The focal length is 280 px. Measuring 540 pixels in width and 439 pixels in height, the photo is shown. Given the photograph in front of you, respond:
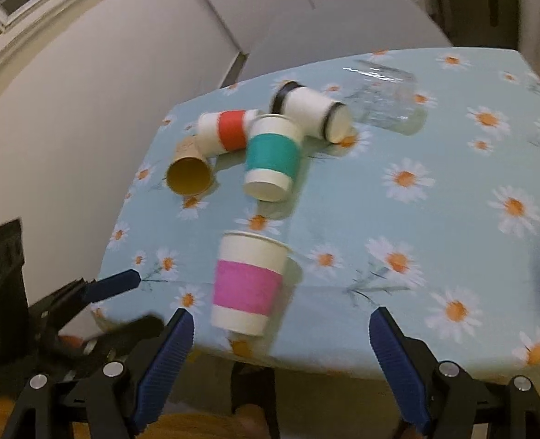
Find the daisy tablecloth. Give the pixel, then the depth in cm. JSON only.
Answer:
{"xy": [444, 193], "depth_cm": 26.1}

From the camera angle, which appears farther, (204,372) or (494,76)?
(204,372)

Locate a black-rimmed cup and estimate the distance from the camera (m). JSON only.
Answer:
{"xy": [313, 112], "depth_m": 0.330}

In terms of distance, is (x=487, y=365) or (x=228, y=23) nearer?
(x=487, y=365)

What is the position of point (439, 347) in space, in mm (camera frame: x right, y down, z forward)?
(148, 109, 196)

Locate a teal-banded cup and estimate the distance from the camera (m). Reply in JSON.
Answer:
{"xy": [271, 158], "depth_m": 0.319}

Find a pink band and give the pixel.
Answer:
(248, 283)

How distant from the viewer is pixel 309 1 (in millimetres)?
1158

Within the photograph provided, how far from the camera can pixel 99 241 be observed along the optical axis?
0.757 m

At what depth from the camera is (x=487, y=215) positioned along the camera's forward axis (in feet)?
0.748

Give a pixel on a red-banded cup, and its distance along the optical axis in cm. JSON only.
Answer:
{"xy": [226, 131], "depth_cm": 39.2}

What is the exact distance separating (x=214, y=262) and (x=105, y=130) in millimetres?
729

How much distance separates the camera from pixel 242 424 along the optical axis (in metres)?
0.488

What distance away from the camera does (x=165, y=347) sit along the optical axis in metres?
0.084

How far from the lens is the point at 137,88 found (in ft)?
2.951

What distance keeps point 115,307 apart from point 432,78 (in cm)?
62.5

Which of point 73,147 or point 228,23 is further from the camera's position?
point 228,23

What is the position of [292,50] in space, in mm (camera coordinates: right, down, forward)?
(53, -421, 613)

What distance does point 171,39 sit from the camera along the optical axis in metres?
1.036

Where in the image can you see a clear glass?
(384,96)

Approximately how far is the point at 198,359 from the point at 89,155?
0.706 m

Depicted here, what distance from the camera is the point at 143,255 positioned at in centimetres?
42.4

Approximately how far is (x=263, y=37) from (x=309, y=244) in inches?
28.80
